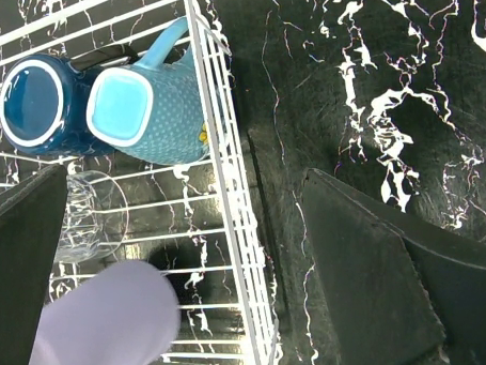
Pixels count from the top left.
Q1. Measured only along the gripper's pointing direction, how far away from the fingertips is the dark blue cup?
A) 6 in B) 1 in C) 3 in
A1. A

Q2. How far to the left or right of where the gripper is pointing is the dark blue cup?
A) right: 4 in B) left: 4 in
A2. B

